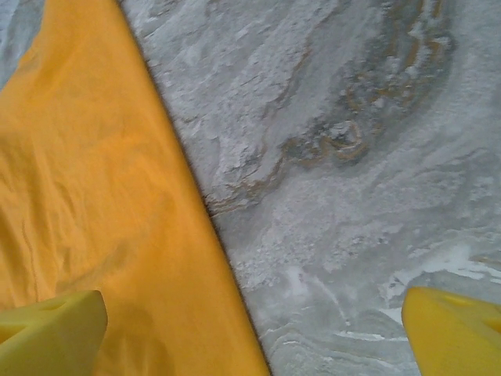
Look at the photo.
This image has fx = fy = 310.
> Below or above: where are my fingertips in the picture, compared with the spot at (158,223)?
below
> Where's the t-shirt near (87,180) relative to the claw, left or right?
left
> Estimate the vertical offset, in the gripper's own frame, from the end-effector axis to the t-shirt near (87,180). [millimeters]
down 45 millimetres
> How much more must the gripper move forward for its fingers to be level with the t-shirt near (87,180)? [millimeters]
198 millimetres
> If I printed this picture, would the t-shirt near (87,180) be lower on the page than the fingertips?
no
